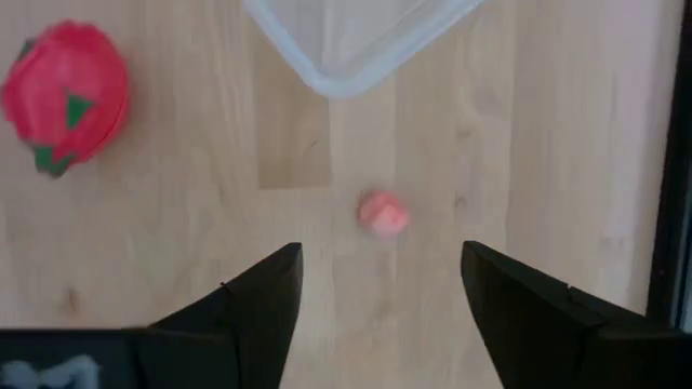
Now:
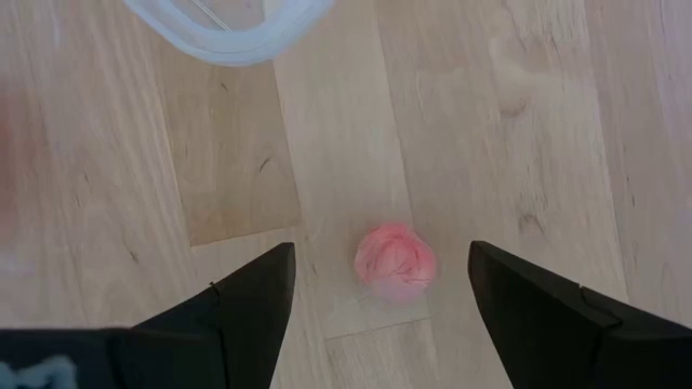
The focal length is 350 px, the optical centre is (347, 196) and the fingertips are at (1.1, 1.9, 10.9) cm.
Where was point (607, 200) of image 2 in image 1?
[506, 193]
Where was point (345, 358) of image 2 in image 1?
[343, 268]
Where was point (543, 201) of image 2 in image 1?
[471, 190]
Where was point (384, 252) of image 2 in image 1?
[381, 209]
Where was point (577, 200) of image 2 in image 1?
[490, 192]
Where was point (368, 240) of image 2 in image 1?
[372, 202]
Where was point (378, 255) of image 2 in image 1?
[378, 211]
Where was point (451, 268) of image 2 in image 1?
[414, 224]
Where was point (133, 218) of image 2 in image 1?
[224, 167]
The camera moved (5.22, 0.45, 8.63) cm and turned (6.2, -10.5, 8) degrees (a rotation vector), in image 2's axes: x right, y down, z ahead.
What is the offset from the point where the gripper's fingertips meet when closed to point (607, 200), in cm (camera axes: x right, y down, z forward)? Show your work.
Match in image 1: (506, 193)
Lens distortion: small, but the shift is too small to rely on once the turn is undone
Estimated depth ≈ 16.0 cm
Right of the camera = (x - centre x) · depth / focal length = (607 - 347) · 16.0 / 350 = 11.9 cm
Down from the camera = (y - centre y) · depth / focal length = (200 - 196) · 16.0 / 350 = 0.2 cm
Offset = (right, down, depth) - fingertips = (11.9, 0.2, 16.0) - (1.1, 1.9, 10.9) = (10.8, -1.7, 5.1) cm
Between the fingers? no
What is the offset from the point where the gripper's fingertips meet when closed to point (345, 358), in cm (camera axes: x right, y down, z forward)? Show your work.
Match in image 1: (343, 268)
Lens distortion: small
Without the rotation = (343, 268) rotated by (-6.2, 10.5, -8) degrees = (422, 305)
Shift in x = 422 - 345 = 77 px
Pixels from centre = 422 - 347 = 75 px
Depth = (focal length · move right - pixels from centre · move ahead) / shift = (350 · 5.22 - 75 · 8.63) / 77 = (1827 - 647.25) / 77 = 1179.75 / 77 = 15.3 cm
Right of the camera = (x - centre x) · depth / focal length = (345 - 347) · 15.3 / 350 = -0.1 cm
Down from the camera = (y - centre y) · depth / focal length = (358 - 196) · 15.3 / 350 = 7.1 cm
Offset = (right, down, depth) - fingertips = (-0.1, 7.1, 15.3) - (1.1, 1.9, 10.9) = (-1.2, 5.2, 4.4) cm
Between the fingers? no
